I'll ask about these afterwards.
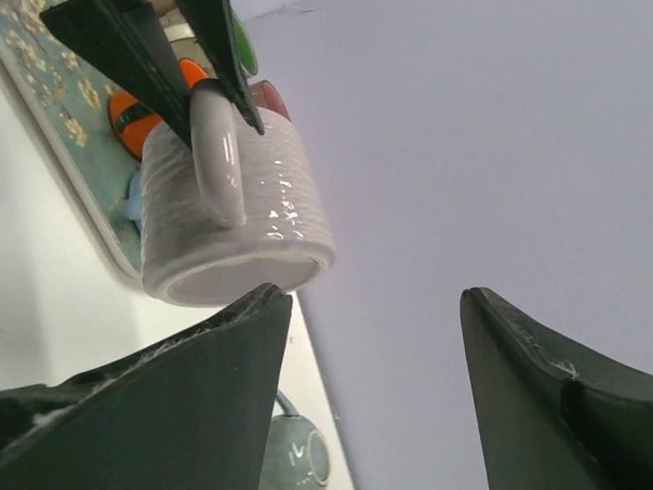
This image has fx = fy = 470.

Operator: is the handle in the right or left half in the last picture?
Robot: Left.
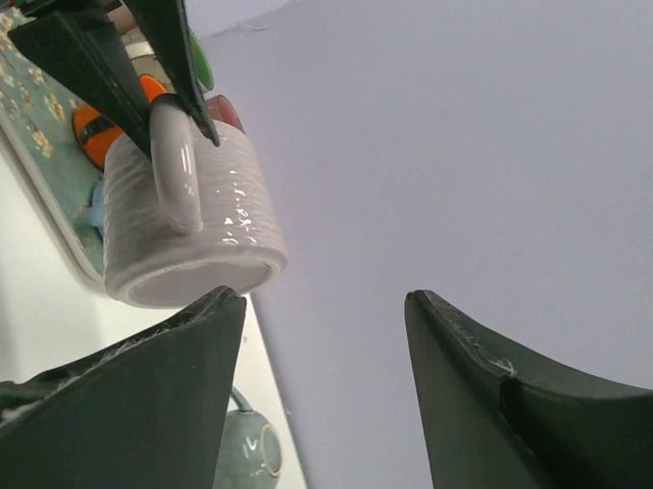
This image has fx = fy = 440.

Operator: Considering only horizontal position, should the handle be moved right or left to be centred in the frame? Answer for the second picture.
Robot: Right.
